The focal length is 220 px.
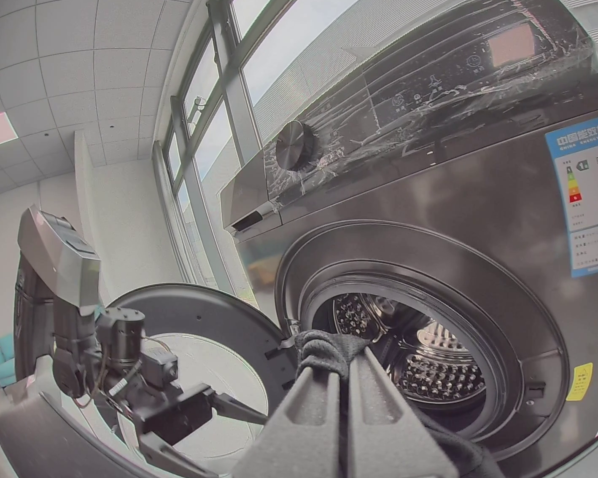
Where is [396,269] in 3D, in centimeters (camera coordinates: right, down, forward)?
(10.1, 3.4, 21.5)

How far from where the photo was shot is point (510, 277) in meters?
0.125

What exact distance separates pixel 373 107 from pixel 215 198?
2.368 metres

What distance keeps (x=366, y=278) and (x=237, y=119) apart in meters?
1.507

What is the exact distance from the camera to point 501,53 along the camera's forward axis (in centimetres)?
7.7

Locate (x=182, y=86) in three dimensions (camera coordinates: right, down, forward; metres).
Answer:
(-1.575, -1.900, 2.314)

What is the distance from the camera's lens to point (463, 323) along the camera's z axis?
0.171 meters

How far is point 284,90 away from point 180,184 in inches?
108.56

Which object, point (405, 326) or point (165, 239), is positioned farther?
point (165, 239)

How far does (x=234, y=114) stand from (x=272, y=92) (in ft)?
1.014

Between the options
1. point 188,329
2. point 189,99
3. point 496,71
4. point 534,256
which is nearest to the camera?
point 496,71

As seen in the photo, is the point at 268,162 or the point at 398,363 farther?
the point at 398,363

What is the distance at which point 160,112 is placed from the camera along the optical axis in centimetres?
271.3

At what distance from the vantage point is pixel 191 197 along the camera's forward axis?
2656mm

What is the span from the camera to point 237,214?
412 mm

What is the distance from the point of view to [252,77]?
1364mm

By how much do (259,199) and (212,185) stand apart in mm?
2202

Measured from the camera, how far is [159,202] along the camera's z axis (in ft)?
11.892

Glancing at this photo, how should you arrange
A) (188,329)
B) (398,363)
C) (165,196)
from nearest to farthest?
(188,329) < (398,363) < (165,196)

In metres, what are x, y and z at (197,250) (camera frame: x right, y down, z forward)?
(-1.572, 0.189, 3.309)

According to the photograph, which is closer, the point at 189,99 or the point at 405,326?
the point at 405,326

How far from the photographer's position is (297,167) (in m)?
0.250

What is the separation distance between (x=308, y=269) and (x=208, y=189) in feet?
7.889
